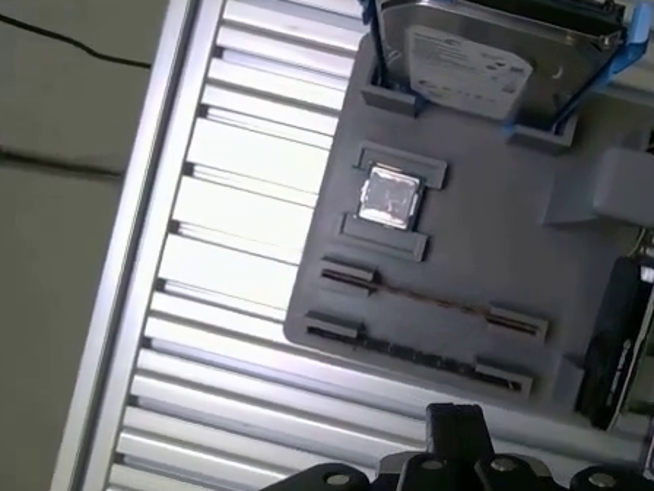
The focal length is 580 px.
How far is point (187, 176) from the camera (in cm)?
37.8
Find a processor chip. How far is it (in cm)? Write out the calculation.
Pixel: (389, 202)
Edge pixels: (362, 189), (418, 205)
Size in the image = sqrt((418 - 362)^2 + (205 - 189)^2) = 58 px
Physical size: about 3.6 cm
Distance = focal length * physical size / size in the image = 580 * 3.6 / 58 = 36.0 cm
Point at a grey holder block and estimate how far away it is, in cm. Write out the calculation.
Pixel: (622, 186)
Edge pixels: (609, 148), (609, 218)
Size in the image = 218 - 148 = 70 px
Physical size: about 2.8 cm
Distance = focal length * physical size / size in the image = 580 * 2.8 / 70 = 23.2 cm
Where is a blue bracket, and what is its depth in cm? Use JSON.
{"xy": [632, 51], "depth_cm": 22.2}
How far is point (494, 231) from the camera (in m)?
0.367
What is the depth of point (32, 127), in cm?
117.4
